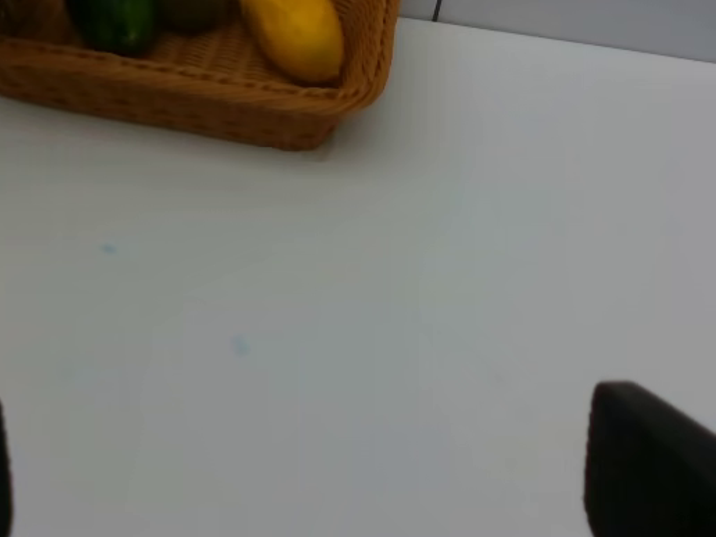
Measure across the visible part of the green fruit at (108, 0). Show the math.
Actual span ≈ 5.9 cm
Edge pixels: (65, 0), (151, 0)
Span in the image = 151 - 65 = 86 px
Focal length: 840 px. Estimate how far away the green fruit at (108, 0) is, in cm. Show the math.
Distance from the camera = focal length * actual span / span in the image = 840 * 5.9 / 86 = 57.6 cm
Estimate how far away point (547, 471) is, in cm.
42.1
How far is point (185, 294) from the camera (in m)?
0.48
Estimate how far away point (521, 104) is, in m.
0.62
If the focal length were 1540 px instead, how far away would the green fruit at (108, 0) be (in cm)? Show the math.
Distance from the camera = focal length * actual span / span in the image = 1540 * 5.9 / 86 = 105.7 cm
